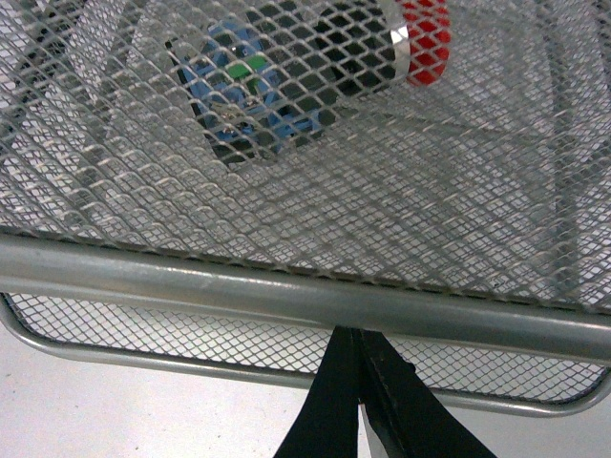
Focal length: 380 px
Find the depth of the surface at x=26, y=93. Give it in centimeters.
9.7 centimeters
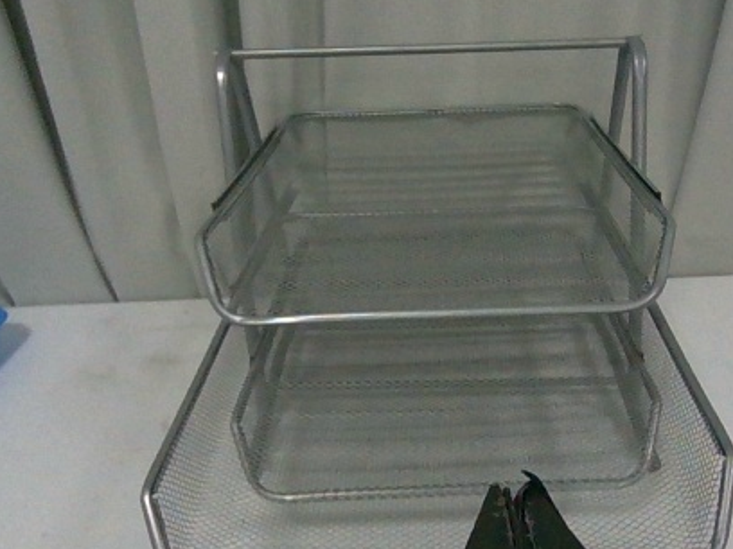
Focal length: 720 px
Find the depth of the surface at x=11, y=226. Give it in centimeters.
71.3 centimeters
